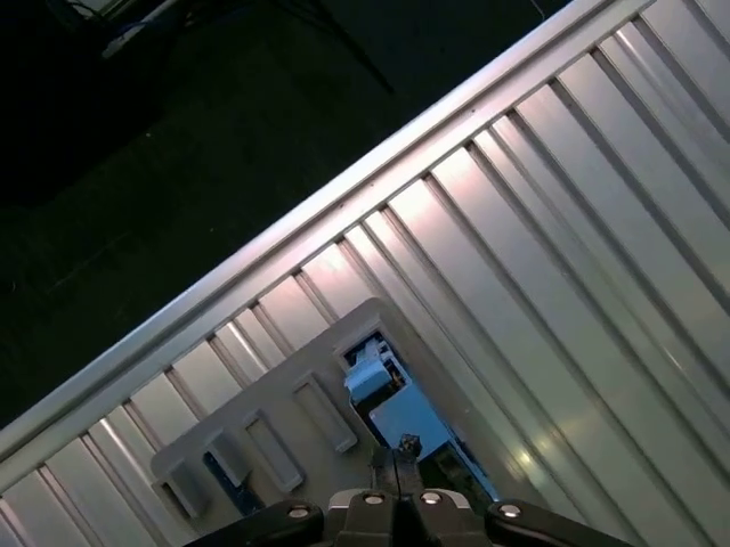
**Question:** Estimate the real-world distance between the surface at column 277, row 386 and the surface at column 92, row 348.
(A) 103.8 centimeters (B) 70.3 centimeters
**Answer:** (A)

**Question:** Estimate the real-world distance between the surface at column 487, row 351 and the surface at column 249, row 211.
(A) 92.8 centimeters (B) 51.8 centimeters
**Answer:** (A)

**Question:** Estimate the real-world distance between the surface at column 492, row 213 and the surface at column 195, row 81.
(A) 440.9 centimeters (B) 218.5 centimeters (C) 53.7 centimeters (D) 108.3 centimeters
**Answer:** (D)

